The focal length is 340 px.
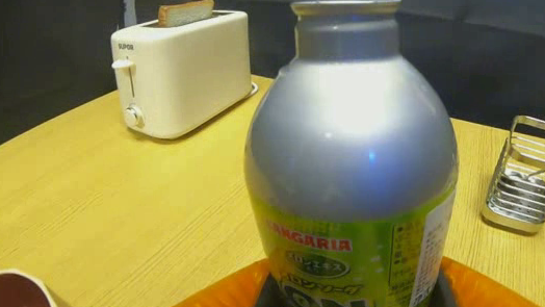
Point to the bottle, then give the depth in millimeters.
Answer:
(351,177), 74 millimeters

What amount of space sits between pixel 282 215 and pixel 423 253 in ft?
0.142

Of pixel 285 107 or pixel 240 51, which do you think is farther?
pixel 240 51

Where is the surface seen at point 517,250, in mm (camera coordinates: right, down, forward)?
(217, 111, 244)

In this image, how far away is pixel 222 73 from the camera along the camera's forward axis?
0.533 m

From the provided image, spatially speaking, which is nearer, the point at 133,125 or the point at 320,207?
the point at 320,207

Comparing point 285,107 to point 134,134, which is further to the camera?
point 134,134

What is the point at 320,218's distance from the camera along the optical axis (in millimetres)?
80

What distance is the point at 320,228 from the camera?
0.082 m

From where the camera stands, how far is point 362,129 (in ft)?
0.242

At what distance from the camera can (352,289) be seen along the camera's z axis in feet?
0.305

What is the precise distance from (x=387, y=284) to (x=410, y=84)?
0.067m

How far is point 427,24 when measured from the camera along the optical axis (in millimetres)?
555

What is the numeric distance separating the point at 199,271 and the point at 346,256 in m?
0.230

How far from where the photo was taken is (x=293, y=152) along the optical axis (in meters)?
0.079

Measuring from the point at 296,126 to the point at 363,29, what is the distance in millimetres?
31

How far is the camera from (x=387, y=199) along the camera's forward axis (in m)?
0.075

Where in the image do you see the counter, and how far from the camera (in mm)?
[124,208], 363 mm

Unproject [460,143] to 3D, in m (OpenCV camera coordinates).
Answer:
(0.251, -0.013, 0.410)

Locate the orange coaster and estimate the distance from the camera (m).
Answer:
[493,302], 0.090 m
